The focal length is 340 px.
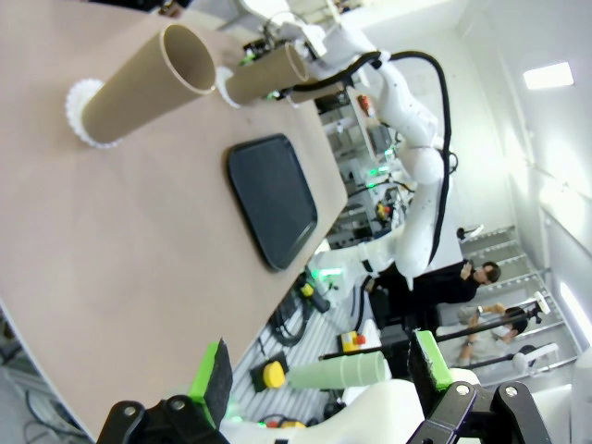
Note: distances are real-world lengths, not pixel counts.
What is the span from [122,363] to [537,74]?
3784 millimetres

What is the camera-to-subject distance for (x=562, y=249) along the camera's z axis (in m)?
3.135

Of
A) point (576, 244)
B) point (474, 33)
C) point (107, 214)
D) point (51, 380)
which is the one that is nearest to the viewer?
point (51, 380)

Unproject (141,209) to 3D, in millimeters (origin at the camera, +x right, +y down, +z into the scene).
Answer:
(-200, -21, 399)

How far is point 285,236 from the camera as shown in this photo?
733 millimetres

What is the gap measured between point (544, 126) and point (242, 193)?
12.283 ft

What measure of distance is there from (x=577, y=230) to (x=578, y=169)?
0.692 m

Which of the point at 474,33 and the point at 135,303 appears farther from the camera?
the point at 474,33

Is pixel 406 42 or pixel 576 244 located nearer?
pixel 576 244

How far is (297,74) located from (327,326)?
0.874m

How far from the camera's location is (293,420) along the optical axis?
735 millimetres

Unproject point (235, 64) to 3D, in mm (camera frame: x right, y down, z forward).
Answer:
(-149, -384, 729)

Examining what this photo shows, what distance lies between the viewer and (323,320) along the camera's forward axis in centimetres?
115.5

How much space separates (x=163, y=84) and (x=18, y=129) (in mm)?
168

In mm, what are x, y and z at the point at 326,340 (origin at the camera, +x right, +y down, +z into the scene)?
(101, 404, 1139)

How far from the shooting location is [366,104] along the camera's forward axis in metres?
2.556

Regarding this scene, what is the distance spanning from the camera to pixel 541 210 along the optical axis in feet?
11.651

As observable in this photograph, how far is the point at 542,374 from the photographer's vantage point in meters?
2.354

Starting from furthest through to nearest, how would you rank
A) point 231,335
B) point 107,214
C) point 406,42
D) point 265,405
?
point 406,42 > point 265,405 > point 231,335 > point 107,214

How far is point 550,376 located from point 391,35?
431.6 cm

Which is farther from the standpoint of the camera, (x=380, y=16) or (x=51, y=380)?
(x=380, y=16)

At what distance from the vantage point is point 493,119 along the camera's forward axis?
13.759ft

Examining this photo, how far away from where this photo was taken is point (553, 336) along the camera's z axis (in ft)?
8.685
